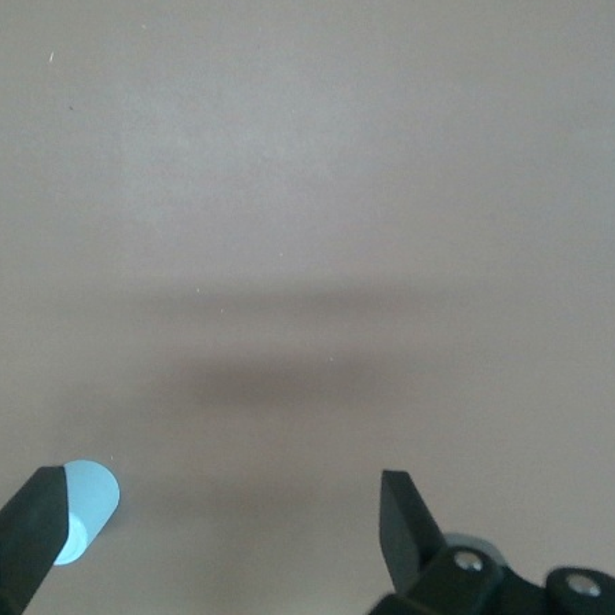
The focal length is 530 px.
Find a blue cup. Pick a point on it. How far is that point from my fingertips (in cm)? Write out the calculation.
Where the fingertips would meet: at (229, 481), depth ≈ 16.4 cm
Blue cup: at (95, 505), depth ≈ 52.3 cm
Ahead = object depth - fingertip depth = 52.3 - 16.4 = 35.9 cm
Right of the fingertips ≈ -15.6 cm
Down from the fingertips ≈ 15.6 cm
Straight-line distance = √(ahead² + right² + down²) = √(35.9² + (-15.6)² + 15.6²) = 42.1 cm
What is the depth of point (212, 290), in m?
0.539
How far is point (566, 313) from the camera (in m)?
0.553
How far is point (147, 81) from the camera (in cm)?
50.6
